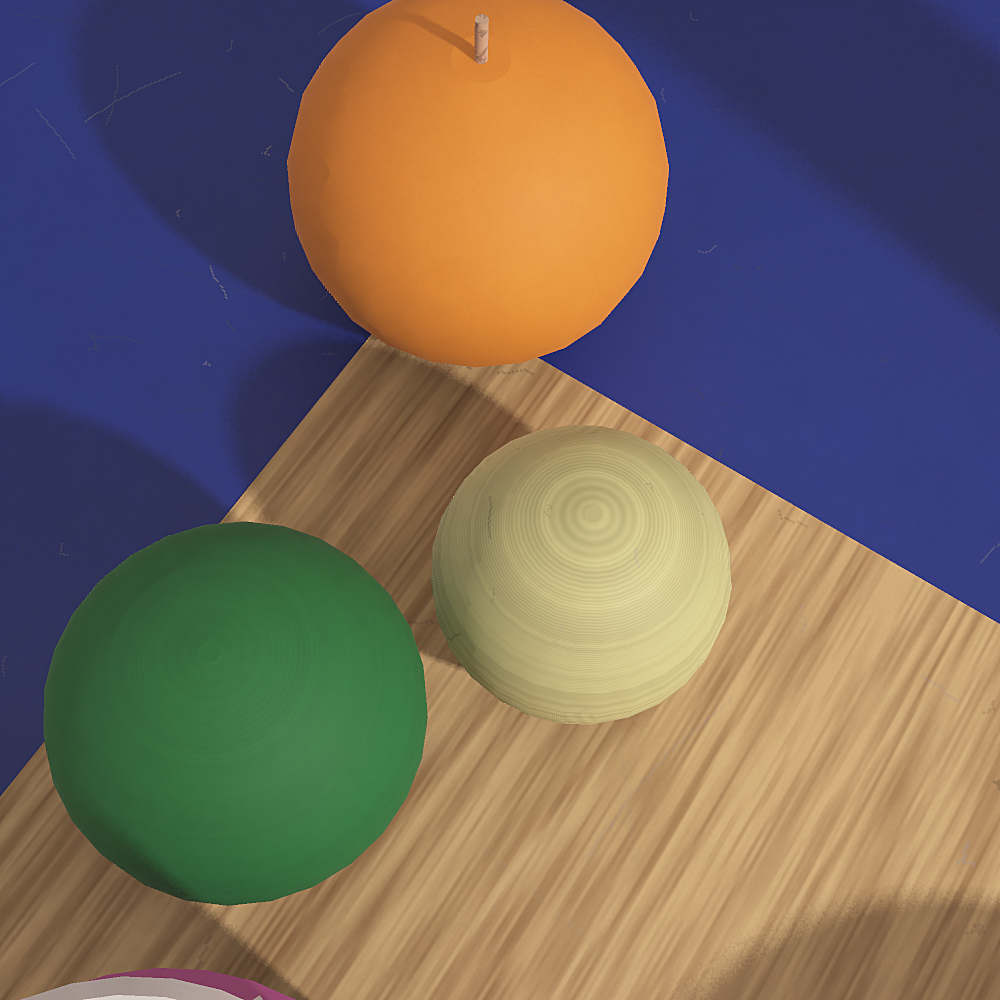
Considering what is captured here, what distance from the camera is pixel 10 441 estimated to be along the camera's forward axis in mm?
308

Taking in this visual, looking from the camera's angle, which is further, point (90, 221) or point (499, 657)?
point (90, 221)

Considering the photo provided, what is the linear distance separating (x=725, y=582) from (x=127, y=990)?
0.141m

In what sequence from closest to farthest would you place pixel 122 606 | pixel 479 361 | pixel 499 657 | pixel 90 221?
pixel 122 606
pixel 499 657
pixel 479 361
pixel 90 221

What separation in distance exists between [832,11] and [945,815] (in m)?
0.207

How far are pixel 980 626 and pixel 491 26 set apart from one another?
158mm

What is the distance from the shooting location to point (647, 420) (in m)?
0.314

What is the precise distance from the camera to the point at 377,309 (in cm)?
27.8

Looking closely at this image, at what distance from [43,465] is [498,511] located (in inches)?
4.53

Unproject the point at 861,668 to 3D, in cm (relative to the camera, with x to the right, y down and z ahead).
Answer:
(7.5, 3.5, 29.2)

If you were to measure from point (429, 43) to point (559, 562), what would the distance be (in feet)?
0.334

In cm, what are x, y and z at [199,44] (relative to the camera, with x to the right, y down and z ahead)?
(-7.5, -11.4, 35.4)

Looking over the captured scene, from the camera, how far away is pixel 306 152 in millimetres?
274

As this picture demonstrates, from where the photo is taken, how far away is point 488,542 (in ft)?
0.809

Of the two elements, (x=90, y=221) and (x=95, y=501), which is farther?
(x=90, y=221)

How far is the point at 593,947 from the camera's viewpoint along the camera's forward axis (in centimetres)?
26.8

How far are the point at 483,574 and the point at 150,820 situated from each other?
69 millimetres

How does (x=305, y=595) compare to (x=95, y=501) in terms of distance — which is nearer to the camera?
(x=305, y=595)

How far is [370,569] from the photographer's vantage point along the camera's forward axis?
11.72 inches

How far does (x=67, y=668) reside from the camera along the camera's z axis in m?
0.230

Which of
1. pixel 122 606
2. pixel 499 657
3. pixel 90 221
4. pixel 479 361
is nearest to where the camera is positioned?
pixel 122 606

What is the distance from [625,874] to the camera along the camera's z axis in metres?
0.274

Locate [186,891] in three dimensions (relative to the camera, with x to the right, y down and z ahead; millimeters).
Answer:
(-52, 65, 232)
